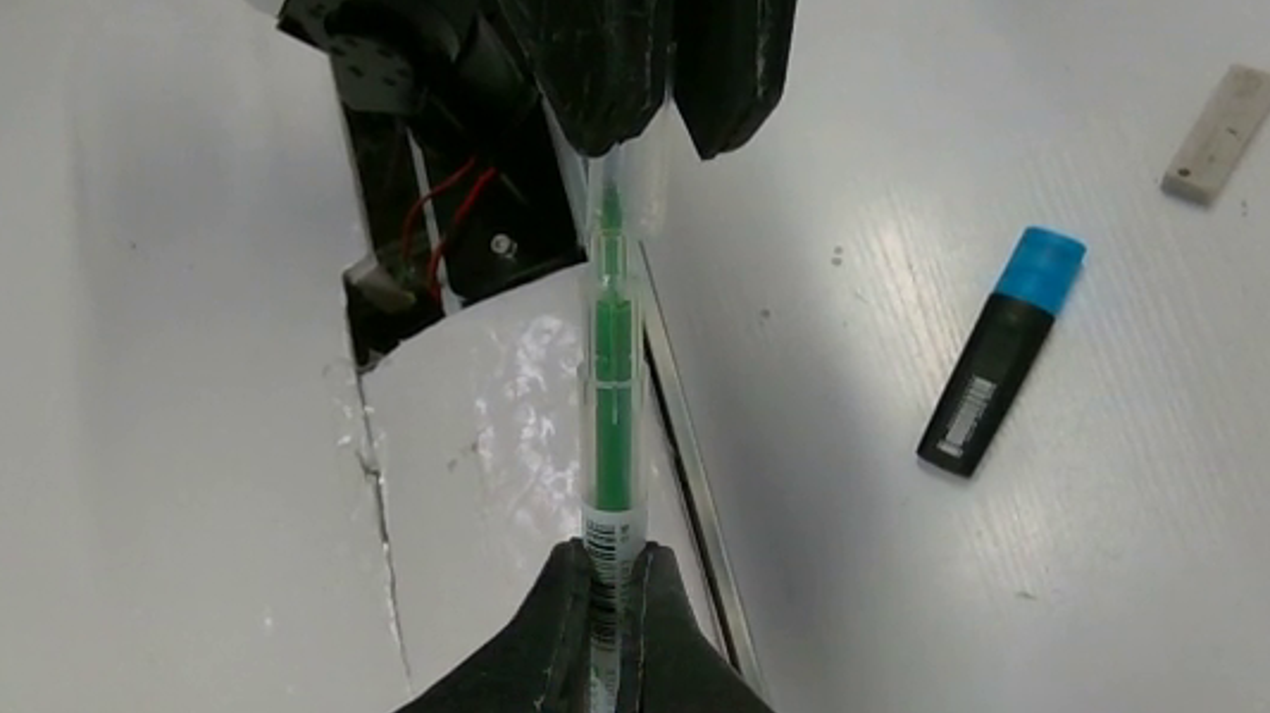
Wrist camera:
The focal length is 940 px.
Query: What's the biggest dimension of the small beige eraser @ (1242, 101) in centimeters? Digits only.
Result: 5.8
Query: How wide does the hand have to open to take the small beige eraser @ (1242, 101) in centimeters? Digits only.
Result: 2.2
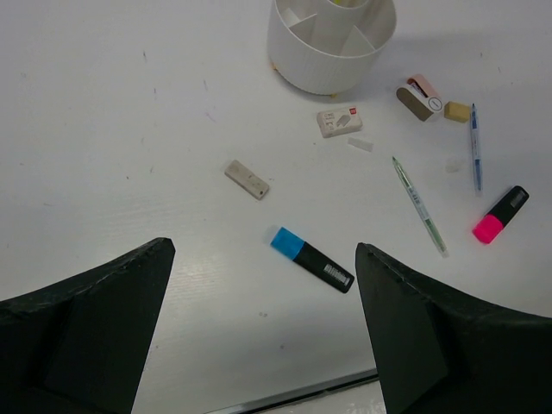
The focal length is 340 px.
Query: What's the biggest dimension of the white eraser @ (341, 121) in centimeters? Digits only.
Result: 5.4
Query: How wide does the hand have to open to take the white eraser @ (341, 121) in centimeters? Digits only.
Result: 3.0
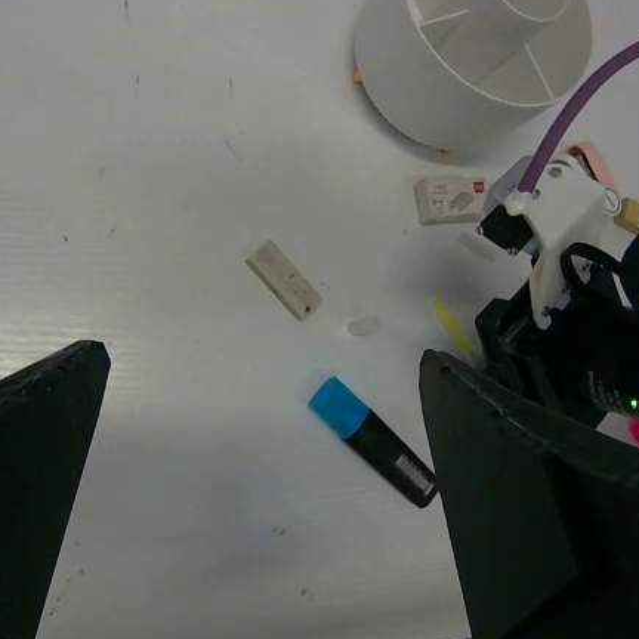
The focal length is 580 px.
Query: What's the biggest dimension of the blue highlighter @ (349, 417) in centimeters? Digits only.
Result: 10.5
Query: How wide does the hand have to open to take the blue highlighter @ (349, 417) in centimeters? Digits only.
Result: 2.4
